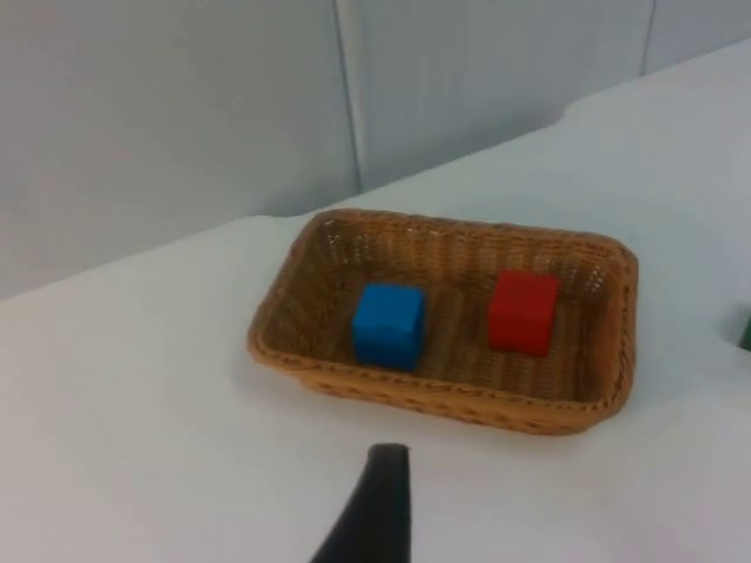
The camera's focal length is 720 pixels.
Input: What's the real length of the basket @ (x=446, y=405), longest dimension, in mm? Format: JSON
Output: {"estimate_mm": 294}
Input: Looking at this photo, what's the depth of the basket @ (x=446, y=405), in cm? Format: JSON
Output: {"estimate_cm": 56.3}
